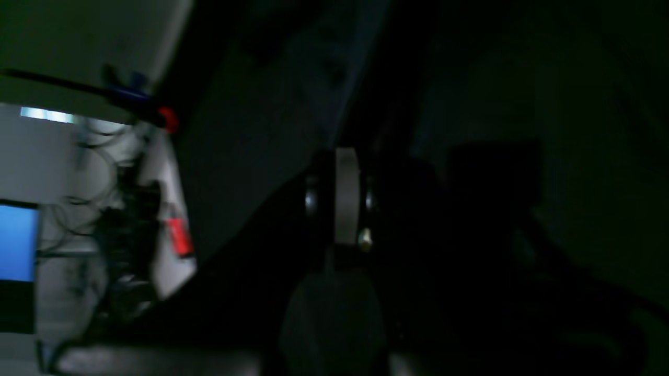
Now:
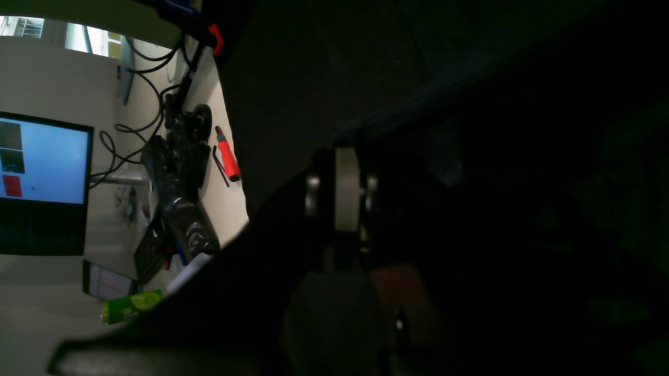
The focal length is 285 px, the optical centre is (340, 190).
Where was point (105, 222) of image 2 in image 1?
[55, 297]
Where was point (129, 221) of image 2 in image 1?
[79, 296]
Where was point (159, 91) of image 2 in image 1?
[111, 162]
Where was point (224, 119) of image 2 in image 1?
[177, 194]
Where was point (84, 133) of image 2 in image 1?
[30, 211]
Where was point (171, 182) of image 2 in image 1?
[122, 258]
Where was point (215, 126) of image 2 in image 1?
[168, 201]
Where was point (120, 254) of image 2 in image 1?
[70, 332]
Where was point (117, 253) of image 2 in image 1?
[67, 330]
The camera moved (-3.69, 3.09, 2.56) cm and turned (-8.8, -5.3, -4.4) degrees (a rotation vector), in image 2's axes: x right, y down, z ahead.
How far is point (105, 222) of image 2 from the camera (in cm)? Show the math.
In image 1: (55, 297)
Lens distortion: small
Corrected for the turn = (55, 297) rotated by (8.8, 5.3, 4.4) degrees = (107, 225)
Disparity in y = 225 - 222 = 3 px, too small to triangulate
Depth by eye ≈ 155.6 cm
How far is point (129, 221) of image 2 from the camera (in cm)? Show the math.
In image 1: (79, 296)
Lens distortion: small
Corrected for the turn = (79, 296) rotated by (8.8, 5.3, 4.4) degrees = (127, 226)
Disparity in y = 226 - 221 = 5 px, too small to triangulate
Depth by eye ≈ 128.3 cm
